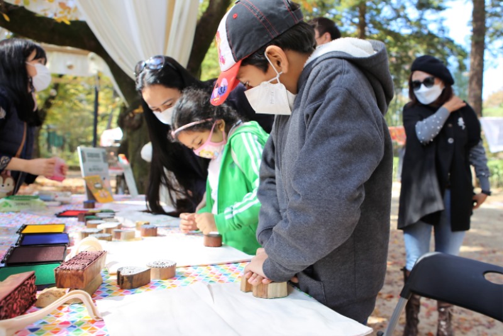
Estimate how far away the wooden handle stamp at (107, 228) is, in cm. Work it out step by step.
Edges: (97, 227), (120, 227)
Physical size ~ 10.8 cm
Apparent size = 120 - 97 = 23 px
Focal length ~ 390 px
Distance = focal length * physical size / apparent size = 390 * 10.8 / 23 = 183.1 cm
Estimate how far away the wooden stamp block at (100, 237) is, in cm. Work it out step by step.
Edges: (89, 235), (112, 238)
Physical size ~ 9.3 cm
Apparent size = sqrt((112 - 89)**2 + (238 - 235)**2) = 23 px
Distance = focal length * physical size / apparent size = 390 * 9.3 / 23 = 157.7 cm
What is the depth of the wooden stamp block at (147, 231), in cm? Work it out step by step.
Edges: (140, 230), (157, 230)
Physical size ~ 7.9 cm
Apparent size = 157 - 140 = 17 px
Distance = focal length * physical size / apparent size = 390 * 7.9 / 17 = 181.2 cm
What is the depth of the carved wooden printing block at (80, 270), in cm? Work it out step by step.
Edges: (54, 269), (101, 269)
Physical size ~ 11.8 cm
Apparent size = 101 - 54 = 47 px
Distance = focal length * physical size / apparent size = 390 * 11.8 / 47 = 97.9 cm
